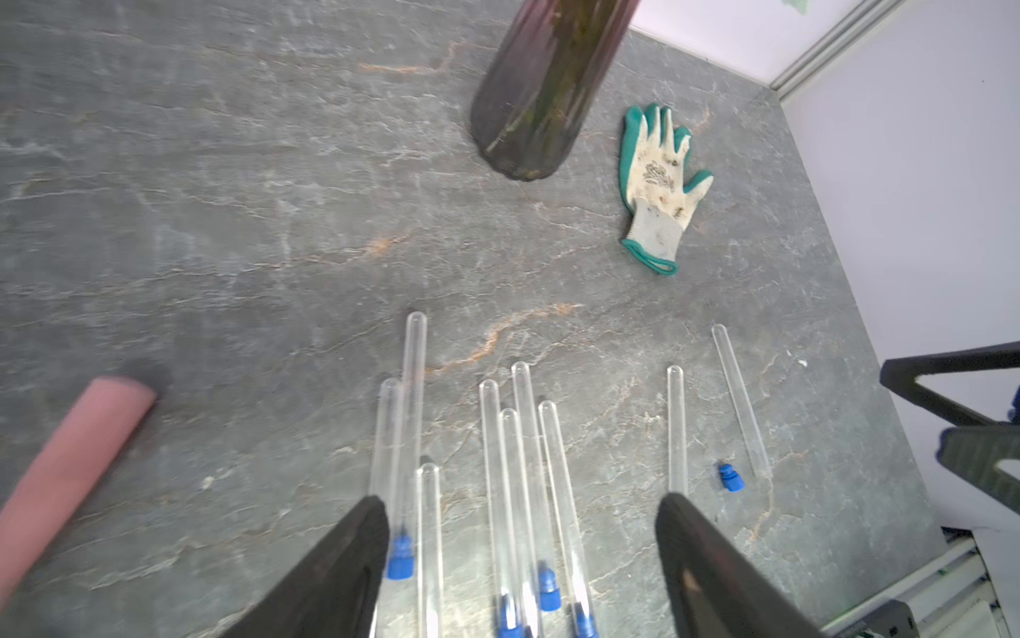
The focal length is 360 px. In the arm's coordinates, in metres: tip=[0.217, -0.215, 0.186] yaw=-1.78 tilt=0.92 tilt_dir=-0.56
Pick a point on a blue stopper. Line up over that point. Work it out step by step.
Blue stopper: at (401, 556)
Where the gripper would land: (410, 485)
Gap right in the image ≈ -0.002 m
Gap up in the image ≈ -0.037 m
Image right, in the arm's axes = (cos(yaw), sin(yaw)) = (cos(-1.78), sin(-1.78)) = (-0.208, -0.978)
Image up, in the arm's axes = (-sin(yaw), cos(yaw)) = (0.978, -0.208)
Move = gap right × image right + gap up × image up = -0.002 × (-0.208, -0.978) + (-0.037) × (0.978, -0.208) = (-0.036, 0.010) m
Goal = tip + move = (0.217, -0.215) + (-0.036, 0.010) = (0.181, -0.205) m
Distance to move = √((-0.036)² + 0.010²) = 0.037 m
Lined up already (within 0.02 m)? 0.037 ≥ 0.02, so no
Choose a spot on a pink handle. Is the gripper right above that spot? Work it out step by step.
Pink handle: at (104, 402)
Where the gripper would land: (410, 485)
Gap right in the image ≈ -0.156 m
Gap up in the image ≈ 0.040 m
Image right, in the arm's axes = (cos(yaw), sin(yaw)) = (cos(-1.78), sin(-1.78)) = (-0.208, -0.978)
Image up, in the arm's axes = (-sin(yaw), cos(yaw)) = (0.978, -0.208)
Move = gap right × image right + gap up × image up = -0.156 × (-0.208, -0.978) + 0.040 × (0.978, -0.208) = (0.072, 0.144) m
Goal = tip + move = (0.217, -0.215) + (0.072, 0.144) = (0.289, -0.071) m
Distance to move = √(0.072² + 0.144²) = 0.161 m
Lined up (within 0.02 m)? 0.161 ≥ 0.02, so no
